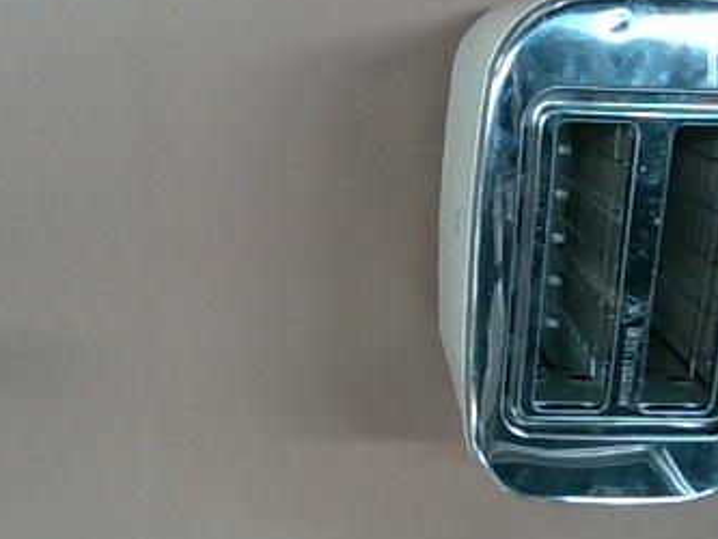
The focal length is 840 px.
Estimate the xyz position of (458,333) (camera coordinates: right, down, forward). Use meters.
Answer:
(0.052, 0.033, 0.433)

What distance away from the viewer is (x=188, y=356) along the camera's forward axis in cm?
58.3

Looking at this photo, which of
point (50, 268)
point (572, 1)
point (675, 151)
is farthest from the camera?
point (50, 268)

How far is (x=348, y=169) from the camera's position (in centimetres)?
54.8

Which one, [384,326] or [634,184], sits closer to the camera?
[634,184]

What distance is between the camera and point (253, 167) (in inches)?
21.56

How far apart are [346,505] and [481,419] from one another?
0.24 meters

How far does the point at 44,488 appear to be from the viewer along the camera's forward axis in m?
0.61

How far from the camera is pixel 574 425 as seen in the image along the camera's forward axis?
0.40m

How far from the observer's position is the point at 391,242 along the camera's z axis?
22.09 inches

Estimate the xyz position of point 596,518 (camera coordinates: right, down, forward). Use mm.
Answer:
(178, 187, 617)

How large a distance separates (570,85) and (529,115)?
21mm

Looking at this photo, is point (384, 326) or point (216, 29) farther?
point (384, 326)

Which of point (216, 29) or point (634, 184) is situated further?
point (216, 29)

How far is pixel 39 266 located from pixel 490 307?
0.33m

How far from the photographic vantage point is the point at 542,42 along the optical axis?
1.156 ft

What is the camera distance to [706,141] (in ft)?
1.31

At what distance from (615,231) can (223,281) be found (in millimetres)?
281

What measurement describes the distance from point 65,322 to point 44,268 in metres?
0.04

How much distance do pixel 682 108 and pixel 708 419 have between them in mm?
154

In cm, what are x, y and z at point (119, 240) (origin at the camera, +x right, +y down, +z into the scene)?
(-15.9, -1.9, 56.1)

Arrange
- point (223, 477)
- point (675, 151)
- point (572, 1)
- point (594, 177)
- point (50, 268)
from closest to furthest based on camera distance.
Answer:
1. point (572, 1)
2. point (594, 177)
3. point (675, 151)
4. point (50, 268)
5. point (223, 477)

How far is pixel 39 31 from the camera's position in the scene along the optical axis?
525 mm
